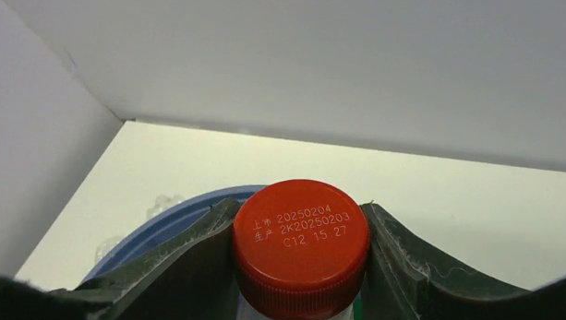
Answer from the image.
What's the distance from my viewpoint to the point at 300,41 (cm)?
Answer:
About 49.6cm.
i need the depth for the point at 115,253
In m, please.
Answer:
About 0.288m.
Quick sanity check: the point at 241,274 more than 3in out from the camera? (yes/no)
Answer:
Yes.
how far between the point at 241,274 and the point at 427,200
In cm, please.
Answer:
About 46.9cm.
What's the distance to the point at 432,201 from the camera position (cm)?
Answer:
About 52.9cm.
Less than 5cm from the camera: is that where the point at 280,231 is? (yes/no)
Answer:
No.
